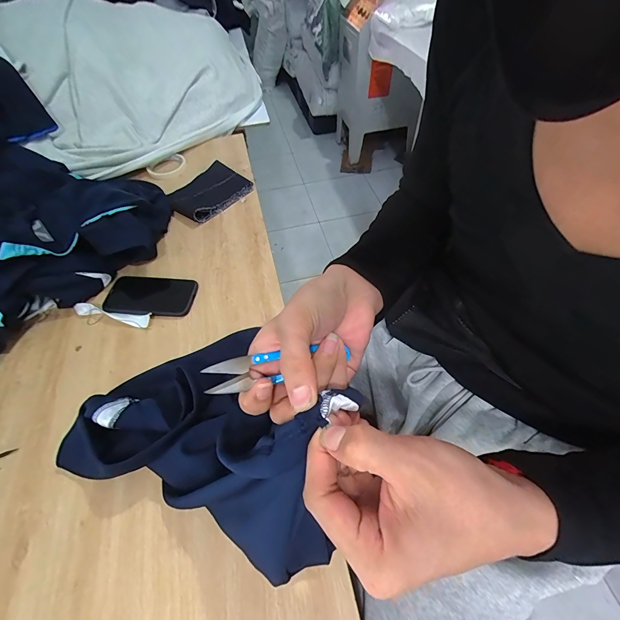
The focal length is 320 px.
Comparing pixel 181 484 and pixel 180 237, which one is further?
pixel 180 237

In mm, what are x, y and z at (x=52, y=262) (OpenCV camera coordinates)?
(-426, -79, 536)

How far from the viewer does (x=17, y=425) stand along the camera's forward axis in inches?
17.92

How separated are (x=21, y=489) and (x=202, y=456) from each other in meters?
0.26

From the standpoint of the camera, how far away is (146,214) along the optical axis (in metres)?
0.64

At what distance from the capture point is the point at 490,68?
0.713 feet

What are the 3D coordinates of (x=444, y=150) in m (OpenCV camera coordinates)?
(0.120, -0.142, 0.288)

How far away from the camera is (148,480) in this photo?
405mm

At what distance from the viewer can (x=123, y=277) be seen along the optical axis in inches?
23.56

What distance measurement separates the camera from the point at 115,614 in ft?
1.10

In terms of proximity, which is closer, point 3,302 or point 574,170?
point 574,170

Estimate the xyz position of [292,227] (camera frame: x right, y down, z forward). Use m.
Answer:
(-0.107, -0.494, 1.944)

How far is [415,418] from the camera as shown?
0.41 meters

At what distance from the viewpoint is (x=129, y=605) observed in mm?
337

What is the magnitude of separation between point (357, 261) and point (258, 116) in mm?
868

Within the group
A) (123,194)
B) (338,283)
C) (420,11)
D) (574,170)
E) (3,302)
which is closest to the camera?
(574,170)

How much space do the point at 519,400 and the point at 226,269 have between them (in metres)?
0.49

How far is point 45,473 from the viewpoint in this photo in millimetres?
420

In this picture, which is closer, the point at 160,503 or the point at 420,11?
the point at 160,503

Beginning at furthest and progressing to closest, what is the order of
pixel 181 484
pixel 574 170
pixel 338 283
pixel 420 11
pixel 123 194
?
pixel 420 11
pixel 123 194
pixel 181 484
pixel 338 283
pixel 574 170

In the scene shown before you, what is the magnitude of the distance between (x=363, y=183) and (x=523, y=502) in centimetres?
212.8

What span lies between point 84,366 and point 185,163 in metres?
0.56

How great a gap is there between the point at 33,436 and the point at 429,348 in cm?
54.7
